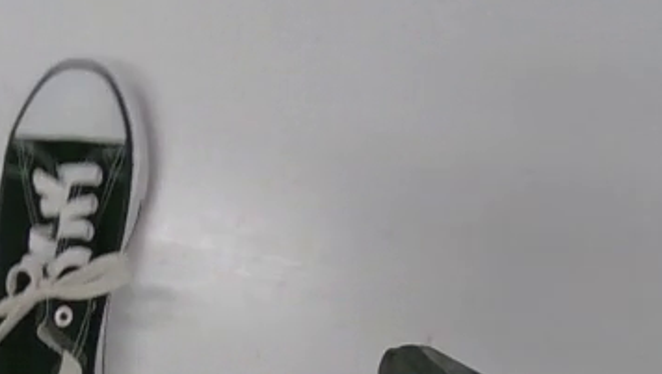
* **depth at the spot at pixel <73, 304>:** 41.9 cm
* **depth of the spot at pixel <60, 25>:** 50.4 cm
* **lens-to-spot at pixel <196, 146> distance:** 48.7 cm
* **the spot at pixel <644, 350> range from camera:** 46.4 cm
